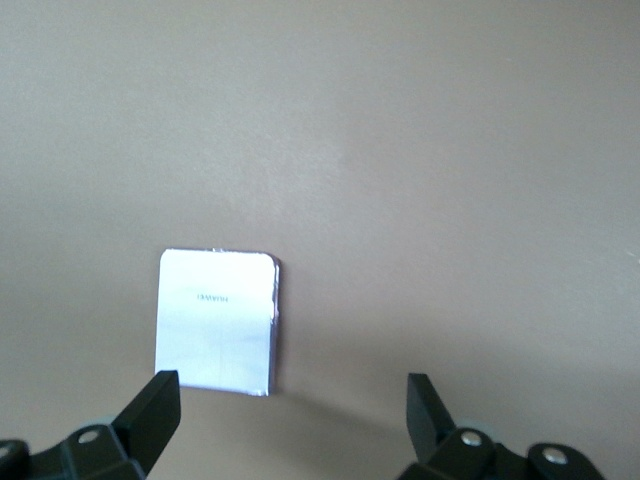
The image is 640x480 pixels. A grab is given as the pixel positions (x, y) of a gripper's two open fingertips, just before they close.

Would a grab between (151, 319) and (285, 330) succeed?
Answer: Yes

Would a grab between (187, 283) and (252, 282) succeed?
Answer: No

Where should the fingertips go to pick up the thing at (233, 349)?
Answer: [[151, 312], [285, 323]]

